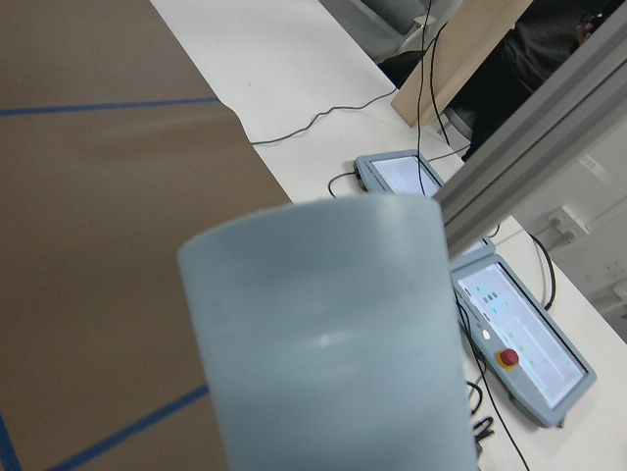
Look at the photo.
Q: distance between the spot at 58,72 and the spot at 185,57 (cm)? Roughly 20.7 cm
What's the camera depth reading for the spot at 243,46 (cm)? Roughly 104.6 cm
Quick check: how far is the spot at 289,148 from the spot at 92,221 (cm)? Roughly 47.2 cm
